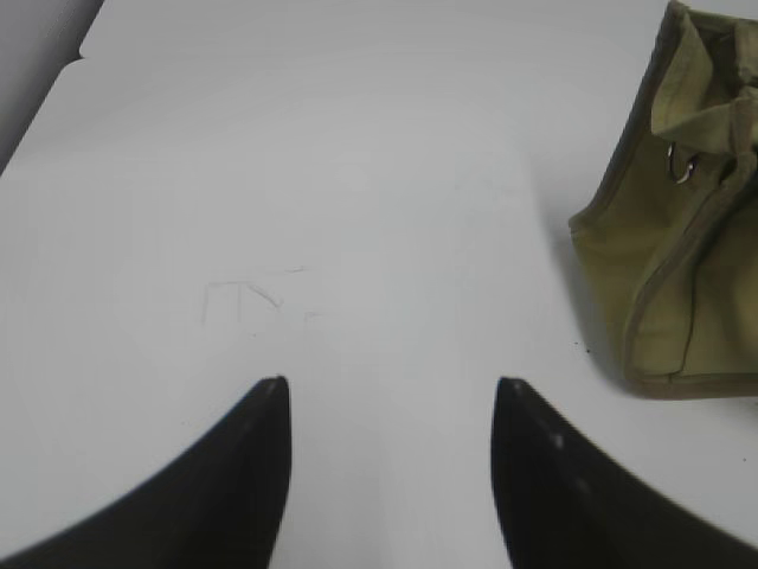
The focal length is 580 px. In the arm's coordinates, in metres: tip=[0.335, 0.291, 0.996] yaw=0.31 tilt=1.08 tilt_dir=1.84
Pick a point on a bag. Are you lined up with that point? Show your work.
Bag: pixel (675, 273)
Going straight down, the gripper lands: below the picture
Offset right in the picture ≈ 0.117 m
Offset up in the picture ≈ 0.095 m
Picture right, in the arm's axes = (cos(yaw), sin(yaw)) = (cos(0.31), sin(0.31)) = (0.952, 0.305)
Picture up, in the arm's axes = (-sin(yaw), cos(yaw)) = (-0.305, 0.952)
Move = offset right × picture right + offset up × picture up = 0.117 × (0.952, 0.305) + 0.095 × (-0.305, 0.952) = (0.082, 0.126) m
Target = tip + move = (0.335, 0.291) + (0.082, 0.126) = (0.417, 0.417) m
Distance to move = √(0.082² + 0.126²) = 0.150 m
Lined up (within 0.02 m)? 0.150 ≥ 0.02, so no
